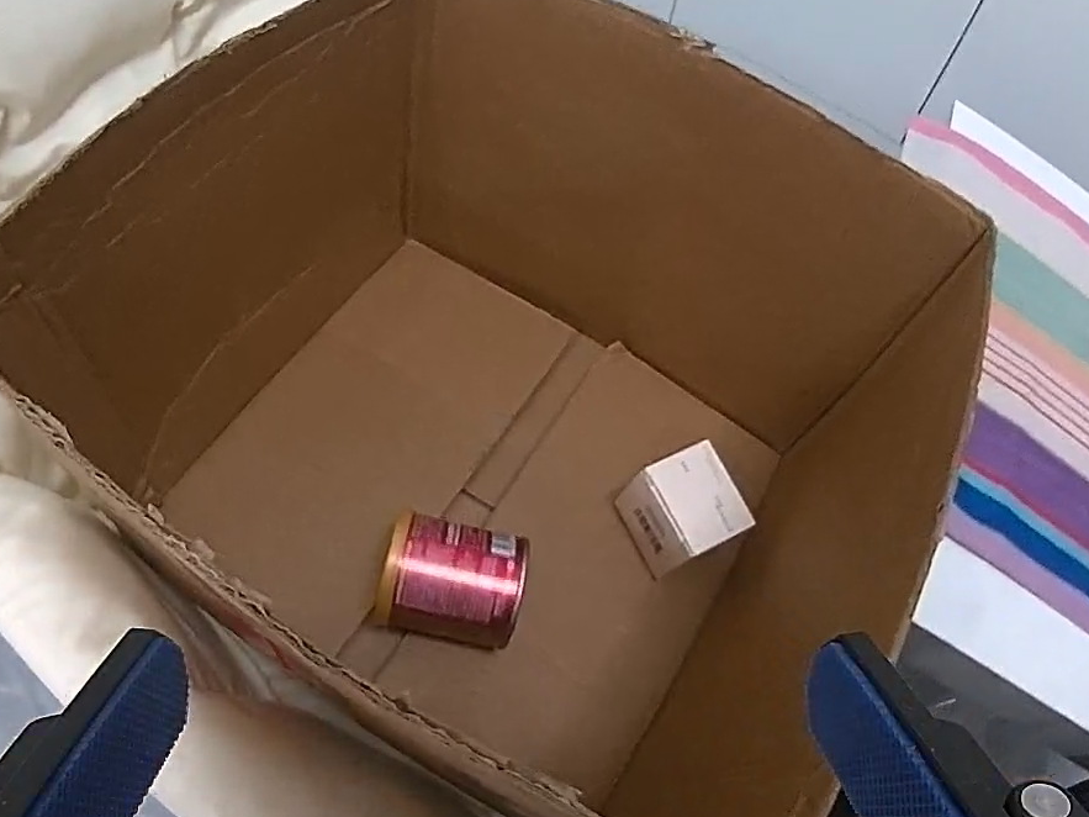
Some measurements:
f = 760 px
Question: Where in the image can you see the open cardboard box?
Answer: 205,183

Question: How wide should I open the fingers to get around the small white carton, in cm?
Answer: 6.0 cm

